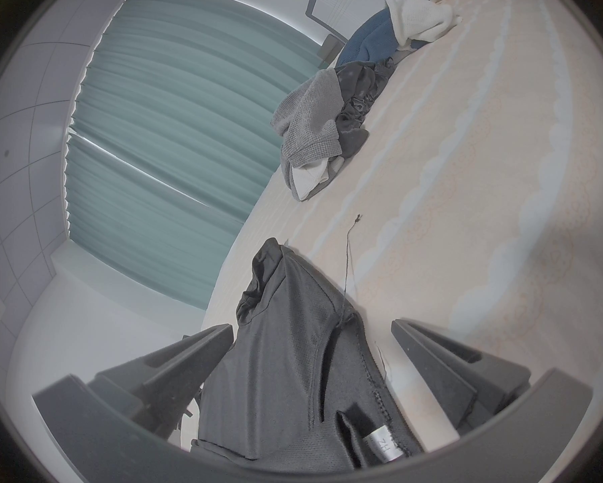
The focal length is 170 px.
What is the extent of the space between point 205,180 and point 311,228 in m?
1.52

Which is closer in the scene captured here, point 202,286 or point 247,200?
point 247,200

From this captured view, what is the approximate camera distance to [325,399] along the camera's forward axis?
9.9cm

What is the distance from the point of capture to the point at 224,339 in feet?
0.26

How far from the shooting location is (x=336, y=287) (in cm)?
15.0

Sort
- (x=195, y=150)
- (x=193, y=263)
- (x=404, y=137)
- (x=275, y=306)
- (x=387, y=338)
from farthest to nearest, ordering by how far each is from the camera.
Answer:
(x=193, y=263) > (x=195, y=150) > (x=275, y=306) > (x=404, y=137) > (x=387, y=338)

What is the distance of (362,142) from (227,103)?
4.694 feet

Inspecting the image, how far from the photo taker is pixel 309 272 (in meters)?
0.18

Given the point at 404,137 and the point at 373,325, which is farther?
the point at 404,137

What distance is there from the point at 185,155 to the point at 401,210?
1.70 metres

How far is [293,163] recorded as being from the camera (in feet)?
0.83

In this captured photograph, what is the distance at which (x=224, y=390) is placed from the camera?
0.823 ft

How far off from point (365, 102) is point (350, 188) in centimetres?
20.2

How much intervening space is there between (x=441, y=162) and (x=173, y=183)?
1.84 metres

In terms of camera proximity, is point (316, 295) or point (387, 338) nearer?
point (387, 338)

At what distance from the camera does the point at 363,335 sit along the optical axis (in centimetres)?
10.3

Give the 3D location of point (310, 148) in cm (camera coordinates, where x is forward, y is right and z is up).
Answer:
(21.6, 1.1, 12.4)

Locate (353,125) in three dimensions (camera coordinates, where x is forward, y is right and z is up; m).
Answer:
(0.225, 0.077, 0.174)

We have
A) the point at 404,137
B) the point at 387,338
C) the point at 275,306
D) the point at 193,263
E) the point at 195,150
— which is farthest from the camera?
the point at 193,263

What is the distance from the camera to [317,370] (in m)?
0.12

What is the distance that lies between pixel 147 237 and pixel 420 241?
2311 millimetres

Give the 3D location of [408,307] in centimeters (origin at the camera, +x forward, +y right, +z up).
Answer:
(8.8, 6.2, -3.9)

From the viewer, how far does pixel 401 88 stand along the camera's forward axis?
7.33 inches
